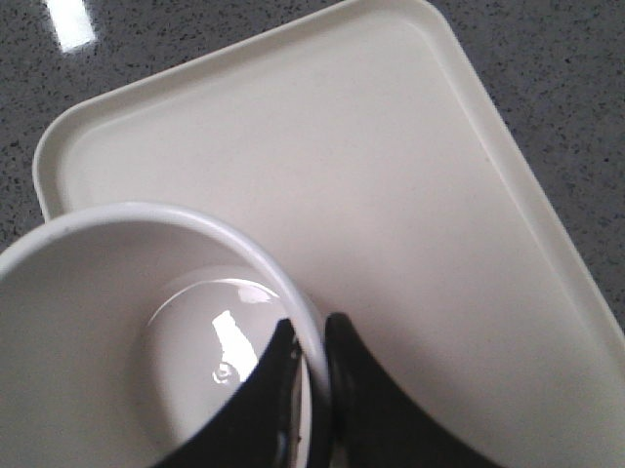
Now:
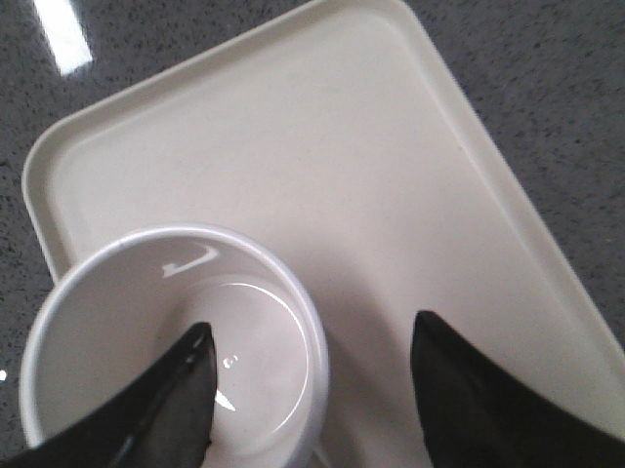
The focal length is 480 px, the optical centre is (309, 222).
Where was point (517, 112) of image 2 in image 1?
[545, 126]
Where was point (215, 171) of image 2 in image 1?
[234, 166]
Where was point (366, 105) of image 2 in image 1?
[393, 109]
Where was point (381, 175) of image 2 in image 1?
[405, 182]
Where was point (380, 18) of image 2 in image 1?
[411, 22]
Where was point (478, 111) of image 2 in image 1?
[506, 123]
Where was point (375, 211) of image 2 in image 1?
[397, 217]
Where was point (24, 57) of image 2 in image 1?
[43, 37]
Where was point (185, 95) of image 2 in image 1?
[207, 86]
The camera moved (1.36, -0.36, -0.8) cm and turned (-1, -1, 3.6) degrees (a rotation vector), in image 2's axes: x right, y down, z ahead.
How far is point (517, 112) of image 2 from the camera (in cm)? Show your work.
Same point in image 1: (545, 126)
Lens distortion: small
Without the rotation = (545, 126) rotated by (1, 1, -3.6) degrees = (550, 101)
Disparity in x = 550 − 517 = 33 px
Pixels from centre = 550 − 309 = 241 px
Depth = (focal length × move right − pixels from centre × move ahead) ÷ disparity = (480 × 1.36 − 241 × (-0.8)) ÷ 33 = (652.8 − (-192.8)) ÷ 33 = 845.6 ÷ 33 = 25.6 cm
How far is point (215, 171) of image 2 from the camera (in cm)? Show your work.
Same point in image 1: (234, 166)
Lens distortion: small
Without the rotation = (234, 166) rotated by (1, 1, -3.6) degrees = (239, 162)
Disparity in x = 239 − 215 = 24 px
Pixels from centre = 239 − 309 = -70 px
Depth = (focal length × move right − pixels from centre × move ahead) ÷ disparity = (480 × 1.36 − (-70) × (-0.8)) ÷ 24 = (652.8 − 56) ÷ 24 = 596.8 ÷ 24 = 24.9 cm
